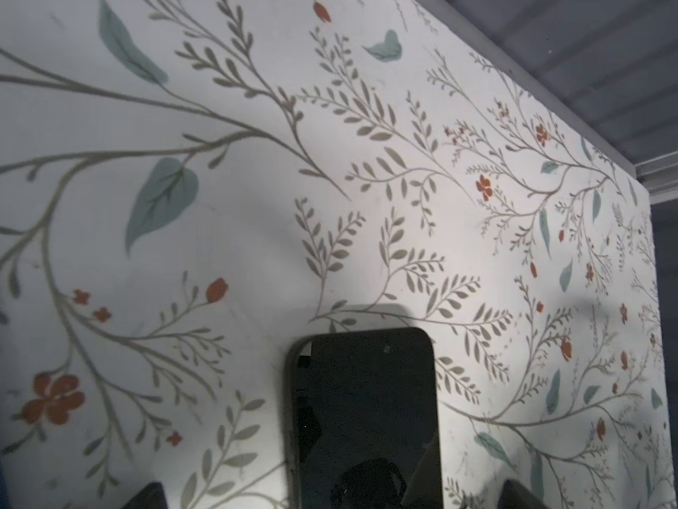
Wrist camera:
Is my end effector aligned on the phone located at (366,460) inside 2 inches? (yes/no) yes
Is the phone located at (366,460) still farther away than 2.8 inches along the line the tool tip is pointing? (yes/no) no
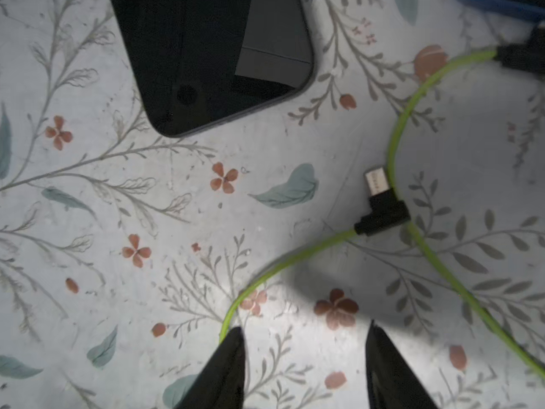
Is the black plug located at (538,56) still farther away than 2 inches along the line the tool tip is pointing? (yes/no) no
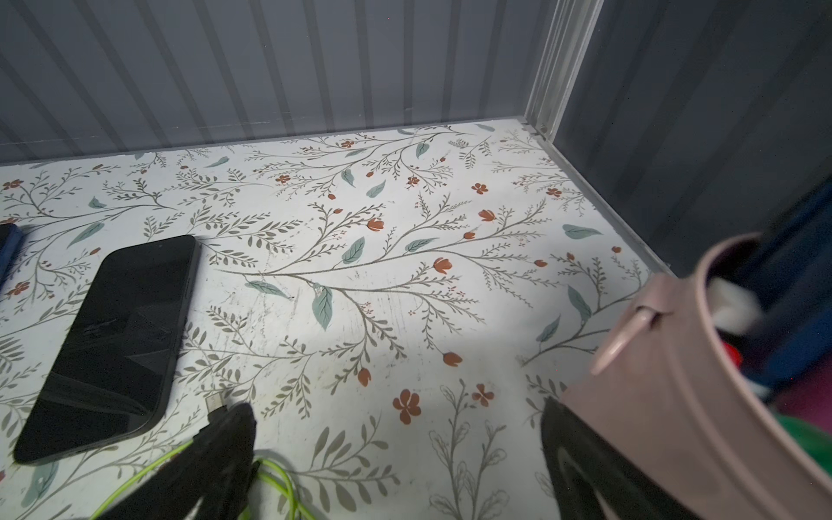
Is the black phone located at (102,398) still farther away than 1 inch along the line the tool tip is pointing? (yes/no) yes
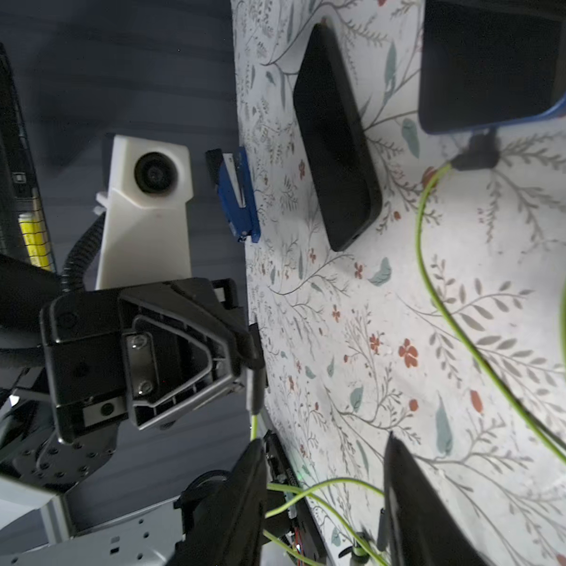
Is the black plug located at (482,154) still farther away than 4.5 inches along the line the tool tip is pointing? (yes/no) no
